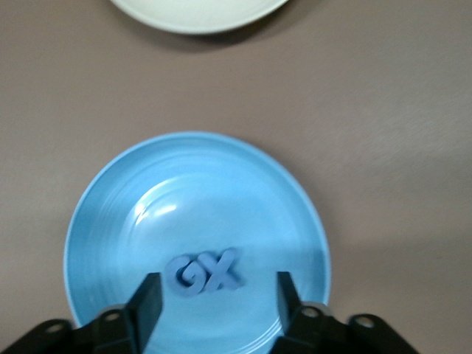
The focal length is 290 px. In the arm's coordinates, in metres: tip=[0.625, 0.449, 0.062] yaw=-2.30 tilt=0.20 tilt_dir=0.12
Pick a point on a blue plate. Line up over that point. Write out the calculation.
Blue plate: pixel (197, 208)
Going straight down, the gripper lands at: (234, 256)
Gap right in the image ≈ -0.030 m
Gap up in the image ≈ 0.037 m
Image right, in the arm's axes = (cos(yaw), sin(yaw)) = (cos(-2.30), sin(-2.30)) = (-0.666, -0.746)
Image up, in the arm's axes = (-sin(yaw), cos(yaw)) = (0.746, -0.666)
Move = gap right * image right + gap up * image up = -0.030 * (-0.666, -0.746) + 0.037 * (0.746, -0.666) = (0.048, -0.002) m
New position = tip + move = (0.625, 0.449) + (0.048, -0.002) = (0.673, 0.447) m
Length of the move = sqrt(0.048^2 + (-0.002)^2) = 0.048 m
Lined up to begin with (within 0.02 m)? 0.048 >= 0.02, so no
